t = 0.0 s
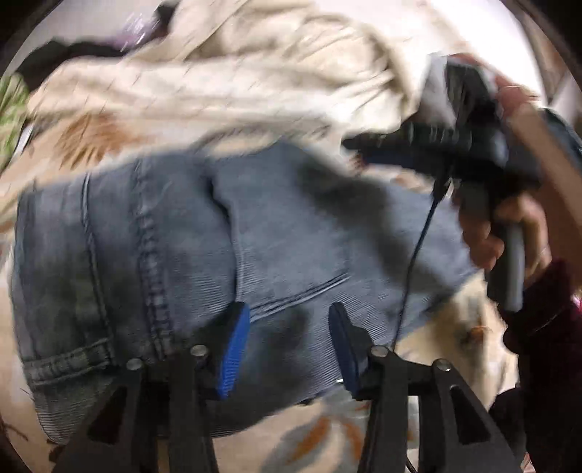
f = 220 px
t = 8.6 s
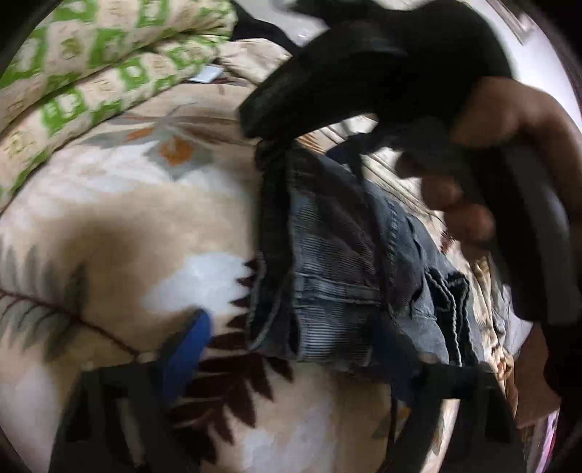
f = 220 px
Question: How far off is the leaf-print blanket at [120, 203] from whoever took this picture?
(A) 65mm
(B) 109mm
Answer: B

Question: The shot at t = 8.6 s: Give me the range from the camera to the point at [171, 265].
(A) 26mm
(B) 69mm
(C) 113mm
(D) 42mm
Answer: C

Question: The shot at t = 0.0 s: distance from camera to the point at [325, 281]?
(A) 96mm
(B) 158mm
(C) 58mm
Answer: B

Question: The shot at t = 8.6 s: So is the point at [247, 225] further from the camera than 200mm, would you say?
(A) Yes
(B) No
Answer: B

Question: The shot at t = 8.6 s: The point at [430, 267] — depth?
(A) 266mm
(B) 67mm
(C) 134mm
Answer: A

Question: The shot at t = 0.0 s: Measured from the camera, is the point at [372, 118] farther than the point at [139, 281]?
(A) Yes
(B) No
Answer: A

